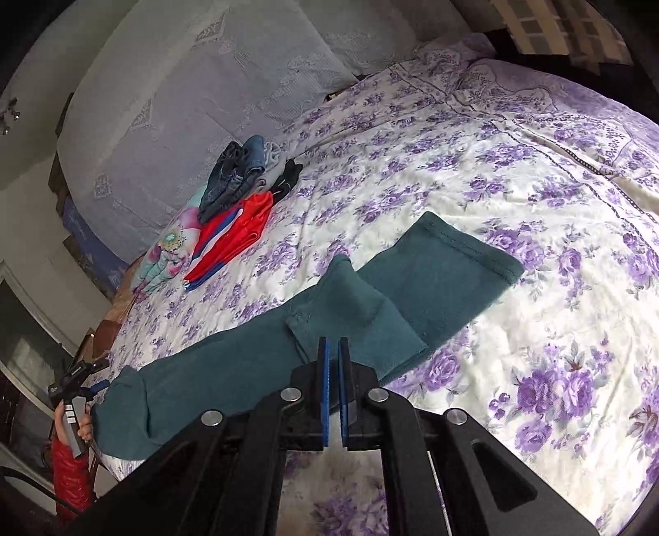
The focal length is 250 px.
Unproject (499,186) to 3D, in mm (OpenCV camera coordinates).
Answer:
(150, -84, 179)

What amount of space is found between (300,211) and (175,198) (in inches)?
33.67

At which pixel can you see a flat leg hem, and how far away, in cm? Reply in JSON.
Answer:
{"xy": [473, 252], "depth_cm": 14.6}

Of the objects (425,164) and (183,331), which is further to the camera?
(183,331)

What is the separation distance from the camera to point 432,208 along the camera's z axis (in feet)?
0.690

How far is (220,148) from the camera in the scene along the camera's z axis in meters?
0.789

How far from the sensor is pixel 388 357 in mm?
131

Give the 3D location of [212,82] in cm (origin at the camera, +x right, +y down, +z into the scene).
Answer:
(-40.9, -68.1, 59.8)

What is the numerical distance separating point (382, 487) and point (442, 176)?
0.909 feet

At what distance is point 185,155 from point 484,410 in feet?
3.608

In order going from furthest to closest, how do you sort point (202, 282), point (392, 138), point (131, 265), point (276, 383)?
point (131, 265) > point (202, 282) > point (392, 138) > point (276, 383)

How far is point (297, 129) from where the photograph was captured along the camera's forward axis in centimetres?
66.0

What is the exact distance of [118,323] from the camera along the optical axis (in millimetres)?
718

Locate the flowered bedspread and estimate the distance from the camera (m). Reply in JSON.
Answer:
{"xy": [515, 198], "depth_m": 0.159}

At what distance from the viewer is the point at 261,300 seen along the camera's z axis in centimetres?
27.3

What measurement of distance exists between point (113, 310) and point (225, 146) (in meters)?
0.788

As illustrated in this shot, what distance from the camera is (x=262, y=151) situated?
0.520 meters

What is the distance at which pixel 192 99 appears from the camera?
638mm

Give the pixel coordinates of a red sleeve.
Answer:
(69, 474)

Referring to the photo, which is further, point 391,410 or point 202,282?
point 202,282
